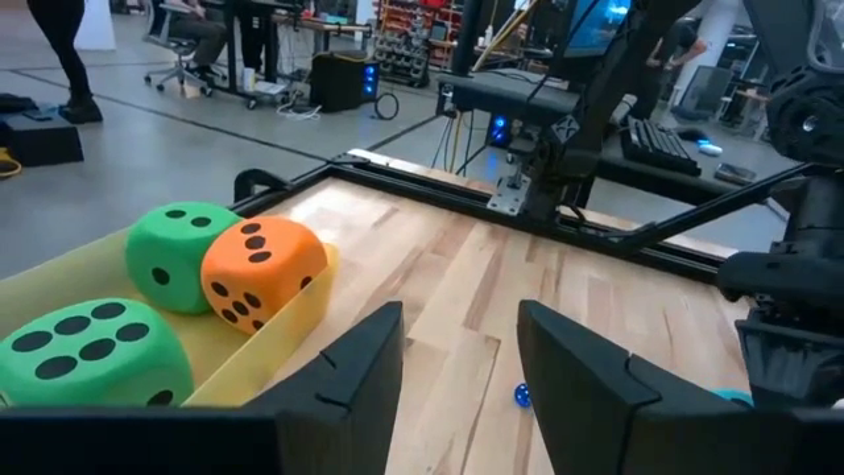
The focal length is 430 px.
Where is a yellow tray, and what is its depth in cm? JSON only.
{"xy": [235, 360], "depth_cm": 27.8}
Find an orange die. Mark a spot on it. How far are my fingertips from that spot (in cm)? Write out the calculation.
Where the fingertips would meet: pixel (465, 316), depth ≈ 11.0 cm
Orange die: pixel (265, 259), depth ≈ 34.0 cm
Forward = object depth − fingertip depth = 34.0 − 11.0 = 23.0 cm
Right of the fingertips ≈ -13.8 cm
Down from the fingertips ≈ -0.5 cm
Total distance = √(forward² + right² + down²) = √(23.0² + (-13.8)² + (-0.5)²) = 26.8 cm
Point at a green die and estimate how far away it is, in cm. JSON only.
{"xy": [174, 232], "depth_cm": 36.2}
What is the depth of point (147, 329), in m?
0.26
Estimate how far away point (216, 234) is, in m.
0.38
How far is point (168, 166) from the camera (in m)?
2.87
